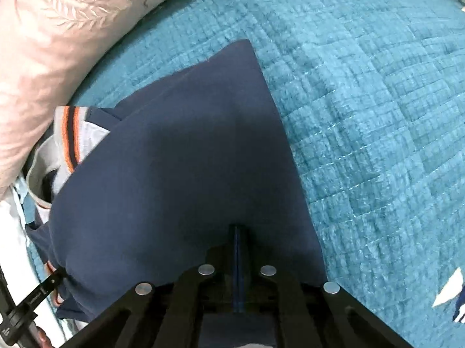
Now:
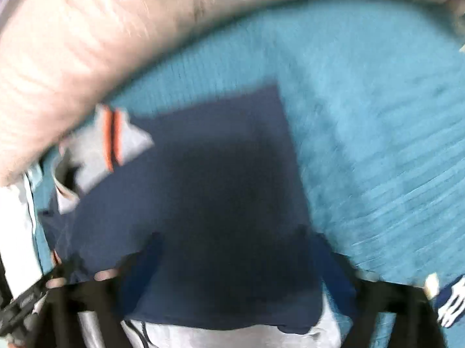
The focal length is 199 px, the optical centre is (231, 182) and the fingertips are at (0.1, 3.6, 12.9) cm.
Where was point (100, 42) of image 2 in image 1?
[50, 38]
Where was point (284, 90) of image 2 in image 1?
[261, 53]
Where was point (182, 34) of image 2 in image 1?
[138, 14]
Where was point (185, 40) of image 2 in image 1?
[142, 20]
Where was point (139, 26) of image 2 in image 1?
[89, 14]
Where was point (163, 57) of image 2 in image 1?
[123, 42]
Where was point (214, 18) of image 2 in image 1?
out of view
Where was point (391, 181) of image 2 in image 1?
[408, 159]
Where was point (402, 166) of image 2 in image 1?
[420, 139]
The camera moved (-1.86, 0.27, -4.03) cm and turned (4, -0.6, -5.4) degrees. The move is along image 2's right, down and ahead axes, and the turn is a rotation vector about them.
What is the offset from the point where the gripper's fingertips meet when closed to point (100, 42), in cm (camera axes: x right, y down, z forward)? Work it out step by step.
Match in image 1: (50, 38)
Lens distortion: too large to triangulate
Estimated depth ≈ 14.7 cm
Right of the camera ≈ -15.3 cm
Down from the camera ≈ -16.3 cm
Offset = (right, down, depth) − fingertips = (-15.3, -16.3, 14.7) − (0.1, 3.6, 12.9) = (-15.4, -19.9, 1.8) cm
Would closing now pinch that exact spot? no
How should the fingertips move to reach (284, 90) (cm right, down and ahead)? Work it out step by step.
Match in image 1: (261, 53)
Lens distortion: too large to triangulate
Estimated depth ≈ 16.9 cm
Right of the camera ≈ 5.0 cm
Down from the camera ≈ -8.7 cm
Offset = (right, down, depth) − fingertips = (5.0, -8.7, 16.9) − (0.1, 3.6, 12.9) = (4.9, -12.3, 4.0) cm
Would closing now pinch that exact spot? no
